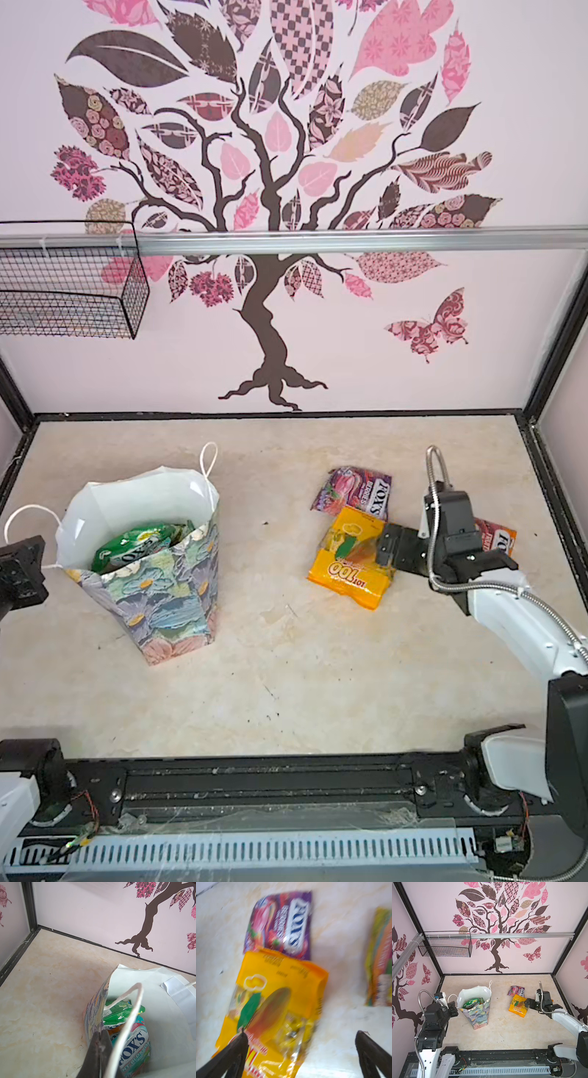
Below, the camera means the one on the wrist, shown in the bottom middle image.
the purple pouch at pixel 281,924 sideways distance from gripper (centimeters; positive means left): 3.3
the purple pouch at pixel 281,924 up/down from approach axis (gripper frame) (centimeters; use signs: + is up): 7.4
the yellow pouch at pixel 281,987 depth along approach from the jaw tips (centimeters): 6.9
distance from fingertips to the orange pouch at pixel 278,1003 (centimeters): 6.4
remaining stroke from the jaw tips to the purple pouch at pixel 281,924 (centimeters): 15.6
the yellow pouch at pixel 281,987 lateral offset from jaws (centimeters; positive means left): 2.6
